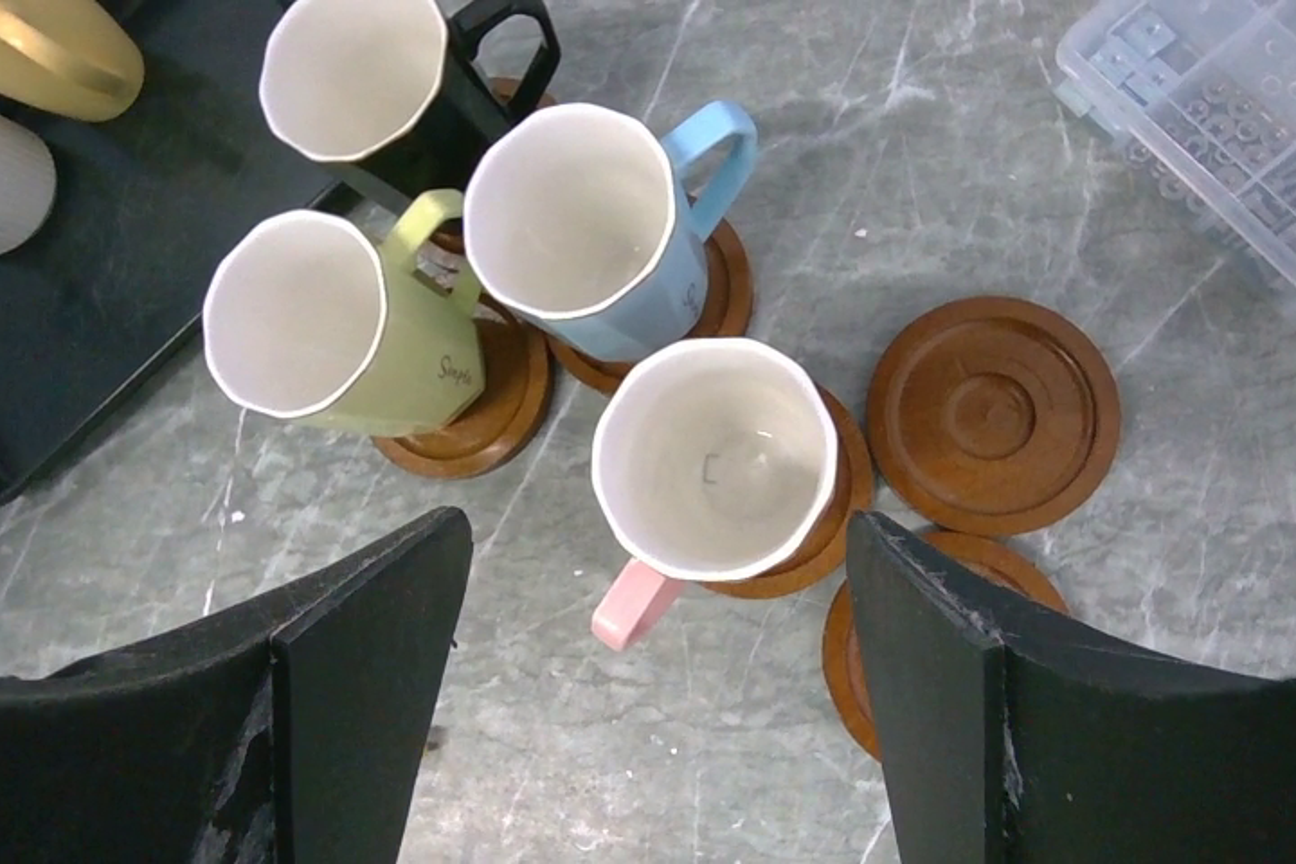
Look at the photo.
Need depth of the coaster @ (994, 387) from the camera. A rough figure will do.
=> Roughly 36 cm from the viewpoint.
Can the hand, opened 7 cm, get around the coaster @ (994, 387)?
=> no
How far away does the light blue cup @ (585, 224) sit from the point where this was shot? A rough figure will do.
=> Close to 35 cm.
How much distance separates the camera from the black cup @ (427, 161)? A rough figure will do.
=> That's 32 cm.
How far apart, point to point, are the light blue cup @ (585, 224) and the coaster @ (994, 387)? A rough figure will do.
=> ~20 cm
